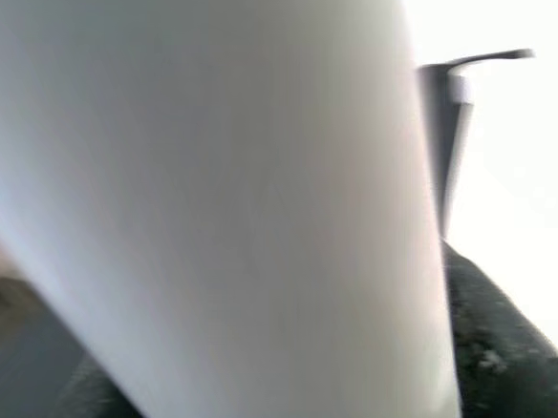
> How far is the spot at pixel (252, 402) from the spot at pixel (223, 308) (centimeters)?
Estimated: 1.9cm.
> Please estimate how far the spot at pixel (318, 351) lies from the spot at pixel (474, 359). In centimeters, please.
Somewhere around 2.8cm.
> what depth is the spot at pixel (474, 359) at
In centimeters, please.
6.5cm, roughly.
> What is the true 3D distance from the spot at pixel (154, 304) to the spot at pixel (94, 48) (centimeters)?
They're about 3.1cm apart.
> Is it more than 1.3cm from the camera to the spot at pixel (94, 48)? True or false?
true
